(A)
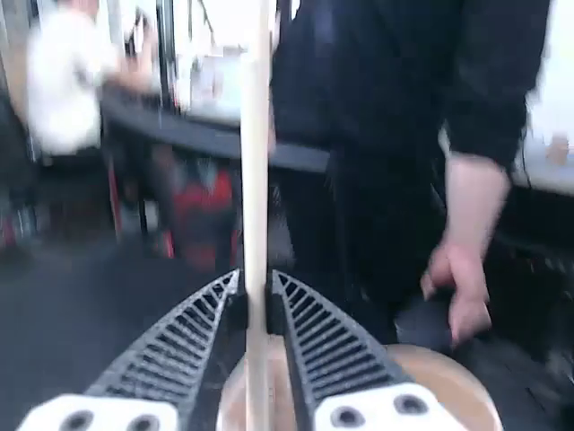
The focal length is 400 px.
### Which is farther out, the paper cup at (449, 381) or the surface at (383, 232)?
The surface at (383, 232)

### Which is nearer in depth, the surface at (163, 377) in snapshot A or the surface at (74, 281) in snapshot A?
The surface at (163, 377) in snapshot A

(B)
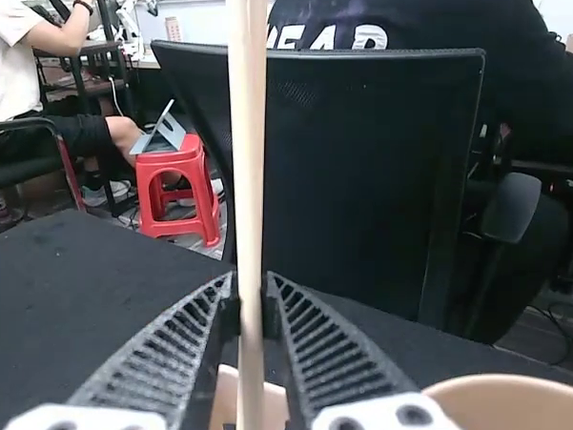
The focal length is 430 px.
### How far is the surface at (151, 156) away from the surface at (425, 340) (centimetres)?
Approx. 136.9 cm

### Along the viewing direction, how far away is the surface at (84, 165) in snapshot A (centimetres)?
Approx. 172.3 cm

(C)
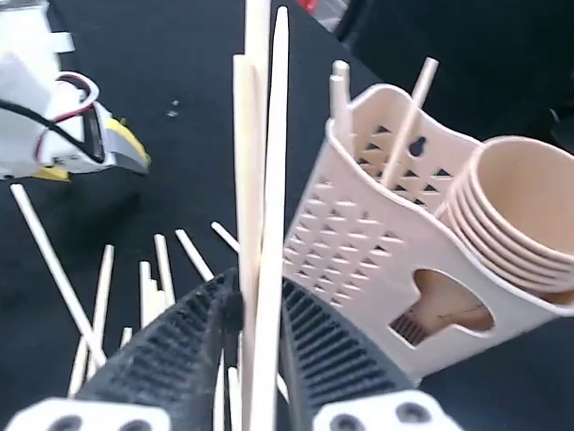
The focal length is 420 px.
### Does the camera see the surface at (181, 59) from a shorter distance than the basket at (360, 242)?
No

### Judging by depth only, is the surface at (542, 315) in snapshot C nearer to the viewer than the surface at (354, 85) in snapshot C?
Yes

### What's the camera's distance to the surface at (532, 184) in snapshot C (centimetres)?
Approx. 24.7 cm

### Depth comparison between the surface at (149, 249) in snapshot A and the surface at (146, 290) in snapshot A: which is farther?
The surface at (149, 249) in snapshot A

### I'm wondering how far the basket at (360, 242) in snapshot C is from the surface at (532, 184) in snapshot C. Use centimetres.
Approx. 10.6 cm

